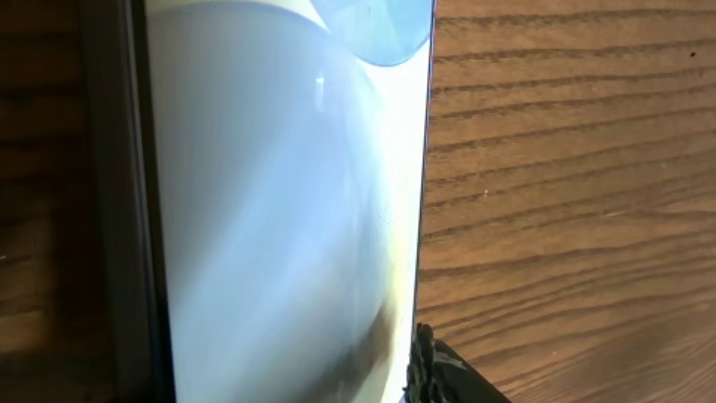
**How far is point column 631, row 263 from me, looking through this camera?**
about 18.8 centimetres

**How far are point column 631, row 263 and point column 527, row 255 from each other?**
about 6.4 centimetres

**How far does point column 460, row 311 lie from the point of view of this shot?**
about 13.9 centimetres

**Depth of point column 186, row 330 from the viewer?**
about 7.1 centimetres

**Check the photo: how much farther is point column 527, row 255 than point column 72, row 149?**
about 7.6 centimetres

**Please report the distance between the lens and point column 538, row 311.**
about 16.1 centimetres

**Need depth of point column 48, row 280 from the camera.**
about 7.6 centimetres

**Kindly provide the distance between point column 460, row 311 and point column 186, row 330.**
about 8.8 centimetres

